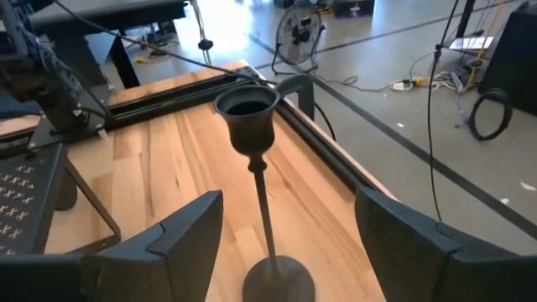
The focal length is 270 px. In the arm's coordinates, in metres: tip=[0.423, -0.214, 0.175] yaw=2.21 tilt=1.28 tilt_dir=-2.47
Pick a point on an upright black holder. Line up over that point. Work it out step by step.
Upright black holder: pixel (255, 159)
Spot straight below the gripper: below the image
Gap right in the image ≈ -0.018 m
Gap up in the image ≈ 0.045 m
Image right, in the arm's axes = (cos(yaw), sin(yaw)) = (cos(2.21), sin(2.21)) = (-0.597, 0.803)
Image up, in the arm's axes = (-sin(yaw), cos(yaw)) = (-0.803, -0.597)
Move = gap right × image right + gap up × image up = -0.018 × (-0.597, 0.803) + 0.045 × (-0.803, -0.597) = (-0.025, -0.041) m
Target = tip + move = (0.423, -0.214) + (-0.025, -0.041) = (0.398, -0.255) m
Length of the move = √((-0.025)² + (-0.041)²) = 0.048 m
Lined up to begin with (within 0.02 m)? 0.048 ≥ 0.02, so no
